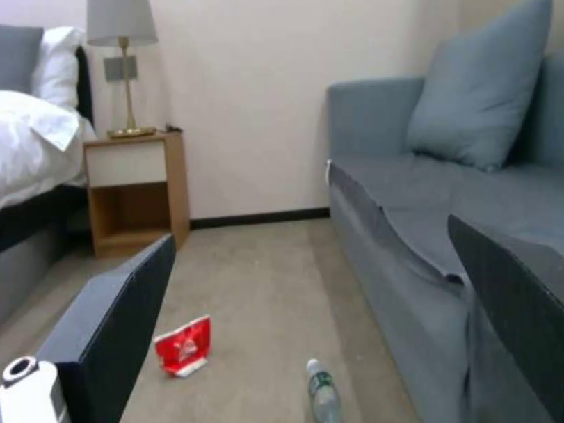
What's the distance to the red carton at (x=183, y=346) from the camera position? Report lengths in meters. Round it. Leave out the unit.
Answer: 0.91
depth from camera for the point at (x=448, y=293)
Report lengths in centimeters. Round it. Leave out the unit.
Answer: 52
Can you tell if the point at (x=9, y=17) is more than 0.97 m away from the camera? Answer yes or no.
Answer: Yes.
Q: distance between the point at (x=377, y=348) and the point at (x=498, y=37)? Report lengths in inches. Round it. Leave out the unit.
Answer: 36
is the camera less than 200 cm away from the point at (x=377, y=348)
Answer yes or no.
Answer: Yes.
